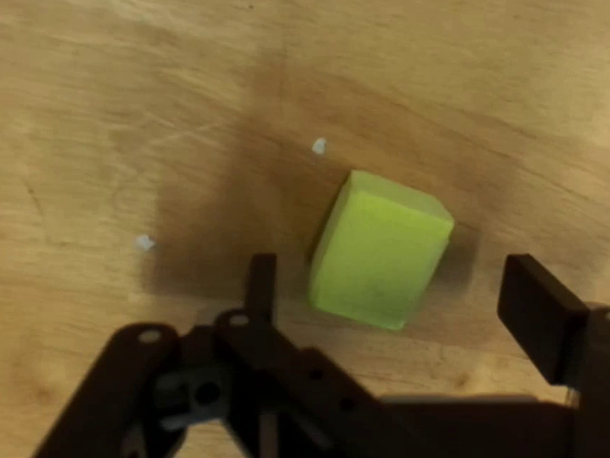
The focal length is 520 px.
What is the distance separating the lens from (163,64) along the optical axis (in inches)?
5.49

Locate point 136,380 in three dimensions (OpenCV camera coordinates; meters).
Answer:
(-0.031, 0.028, 0.096)

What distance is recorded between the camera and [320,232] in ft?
0.529

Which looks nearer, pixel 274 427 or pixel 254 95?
pixel 274 427

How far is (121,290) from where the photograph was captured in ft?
0.529

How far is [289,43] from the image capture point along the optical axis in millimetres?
141

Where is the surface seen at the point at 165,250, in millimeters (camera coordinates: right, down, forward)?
(-42, 6, 158)

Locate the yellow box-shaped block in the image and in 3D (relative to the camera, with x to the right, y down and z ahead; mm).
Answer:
[380,256], at (21, 8, 146)

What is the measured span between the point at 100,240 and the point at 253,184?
4.8cm

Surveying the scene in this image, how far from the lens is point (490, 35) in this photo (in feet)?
0.478

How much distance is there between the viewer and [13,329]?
162 millimetres

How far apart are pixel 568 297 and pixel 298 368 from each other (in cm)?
7.8

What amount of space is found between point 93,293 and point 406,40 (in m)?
0.118

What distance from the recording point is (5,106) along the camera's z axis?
0.458 ft

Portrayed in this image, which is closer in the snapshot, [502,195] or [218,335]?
[218,335]

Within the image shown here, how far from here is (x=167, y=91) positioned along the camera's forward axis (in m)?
0.142
